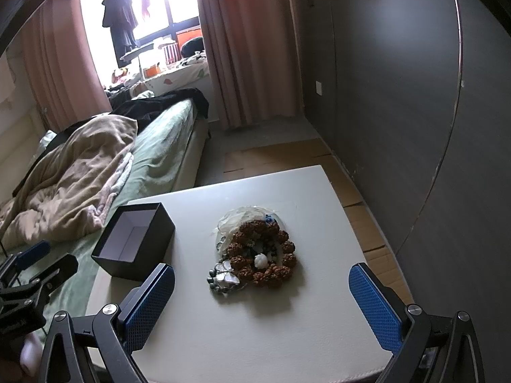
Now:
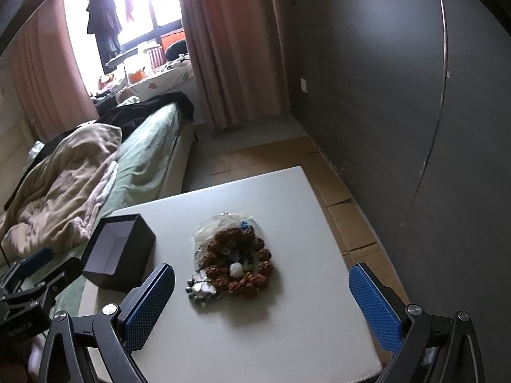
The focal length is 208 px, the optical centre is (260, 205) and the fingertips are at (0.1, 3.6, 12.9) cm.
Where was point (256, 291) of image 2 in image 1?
[280, 282]
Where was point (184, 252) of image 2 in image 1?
[204, 244]
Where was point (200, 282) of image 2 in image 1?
[223, 272]
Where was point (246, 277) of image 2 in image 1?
[271, 268]
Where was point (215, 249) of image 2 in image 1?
[240, 240]
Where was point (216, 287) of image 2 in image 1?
[241, 277]
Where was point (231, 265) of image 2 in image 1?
[255, 256]
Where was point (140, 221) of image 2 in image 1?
[161, 210]
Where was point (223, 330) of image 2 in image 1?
[245, 321]
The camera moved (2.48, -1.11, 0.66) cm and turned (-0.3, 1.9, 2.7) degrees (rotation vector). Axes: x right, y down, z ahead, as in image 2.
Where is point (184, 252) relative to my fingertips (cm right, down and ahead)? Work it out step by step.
Same point in image 1: (204, 244)
Lens distortion: too large to triangulate
Estimated depth ≈ 29.7 cm
Right of the camera ≈ -11.5 cm
Down from the camera ≈ 7.2 cm
Offset = (right, down, depth) − fingertips = (-11.5, 7.2, 29.7) − (0.1, 3.6, 12.9) = (-11.6, 3.6, 16.8) cm
Is that point where the fingertips would close? no
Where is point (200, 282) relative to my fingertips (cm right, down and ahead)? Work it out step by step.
Same point in image 1: (223, 272)
Lens distortion: too large to triangulate
Estimated depth ≈ 24.6 cm
Right of the camera ≈ -7.7 cm
Down from the camera ≈ 9.8 cm
Offset = (right, down, depth) − fingertips = (-7.7, 9.8, 24.6) − (0.1, 3.6, 12.9) = (-7.8, 6.2, 11.7) cm
Is that point where the fingertips would close? no
